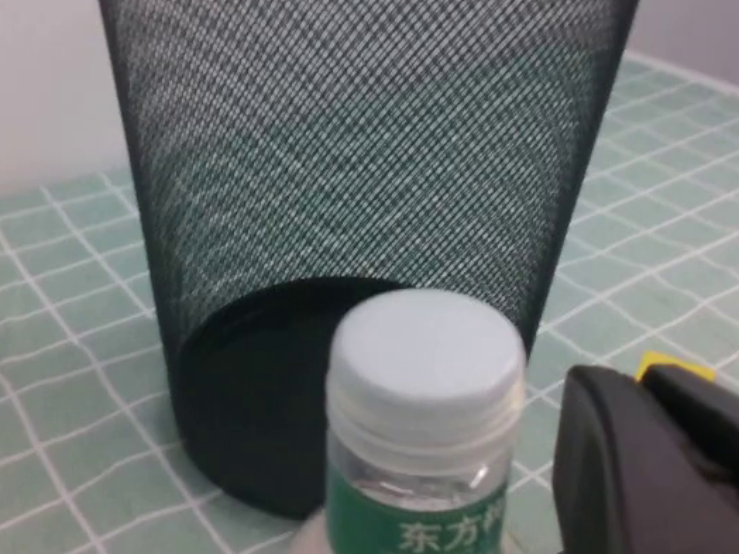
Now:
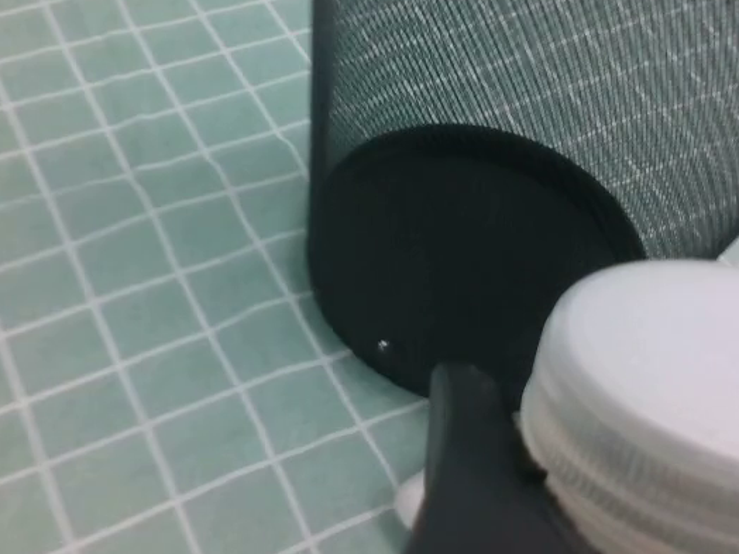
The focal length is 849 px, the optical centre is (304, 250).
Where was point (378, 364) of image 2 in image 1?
[252, 498]
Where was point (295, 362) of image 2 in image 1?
[161, 511]
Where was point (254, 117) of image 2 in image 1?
[124, 304]
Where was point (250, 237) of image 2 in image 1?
[116, 403]
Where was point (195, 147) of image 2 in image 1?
[63, 336]
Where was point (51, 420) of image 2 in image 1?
out of view
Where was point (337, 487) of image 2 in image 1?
out of view
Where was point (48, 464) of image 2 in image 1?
out of view
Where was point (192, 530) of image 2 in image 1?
out of view
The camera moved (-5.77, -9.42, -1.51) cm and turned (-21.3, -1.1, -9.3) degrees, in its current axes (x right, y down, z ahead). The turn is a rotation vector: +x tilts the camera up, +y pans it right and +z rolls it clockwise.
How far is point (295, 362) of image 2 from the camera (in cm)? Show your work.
Match in image 1: (161, 511)
Lens distortion: small
Corrected for the turn = (161, 511) rotated by (21.3, 1.1, 9.3) degrees = (169, 165)
Shift in y = 165 − 362 = -197 px
Pixels from centre = 165 − 250 = -85 px
Depth = (focal length × move down − pixels from centre × move ahead) / shift = (849 × (-9.42) − (-85) × (-1.51)) / (-197) = (-7997.58 − 128.35) / (-197) = -8125.93 / (-197) = 41.2 cm
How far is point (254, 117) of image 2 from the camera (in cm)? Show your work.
Match in image 1: (124, 304)
Lens distortion: small
Corrected for the turn = (124, 304) rotated by (21.3, 1.1, 9.3) degrees = (152, -49)
Shift in y = -49 − 117 = -166 px
Pixels from centre = -49 − 250 = -299 px
Depth = (focal length × move down − pixels from centre × move ahead) / shift = (849 × (-9.42) − (-299) × (-1.51)) / (-166) = (-7997.58 − 451.49) / (-166) = -8449.07 / (-166) = 50.9 cm
